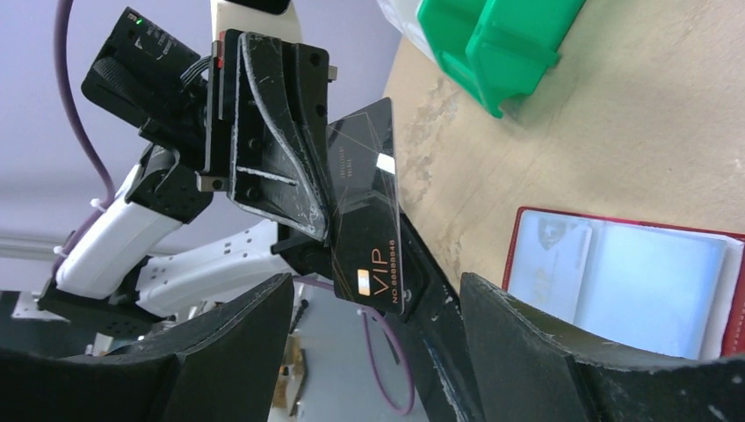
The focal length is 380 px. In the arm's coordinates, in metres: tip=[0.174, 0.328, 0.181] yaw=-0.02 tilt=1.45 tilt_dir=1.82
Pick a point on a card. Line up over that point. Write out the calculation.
Card: pixel (373, 290)
Spot straight below the gripper: (640, 316)
Gap right in the picture ≈ -0.018 m
Gap up in the picture ≈ 0.002 m
Picture right, in the arm's axes = (cos(yaw), sin(yaw)) = (cos(-0.02), sin(-0.02)) = (1.000, -0.020)
Picture up, in the arm's axes = (-sin(yaw), cos(yaw)) = (0.020, 1.000)
Move = gap right * picture right + gap up * picture up = -0.018 * (1.000, -0.020) + 0.002 * (0.020, 1.000) = (-0.018, 0.002) m
Target = tip + move = (0.174, 0.328) + (-0.018, 0.002) = (0.156, 0.330) m
Distance to move = sqrt((-0.018)^2 + 0.002^2) = 0.018 m
Lined up before the move (within 0.02 m)? 0.018 < 0.02, so yes
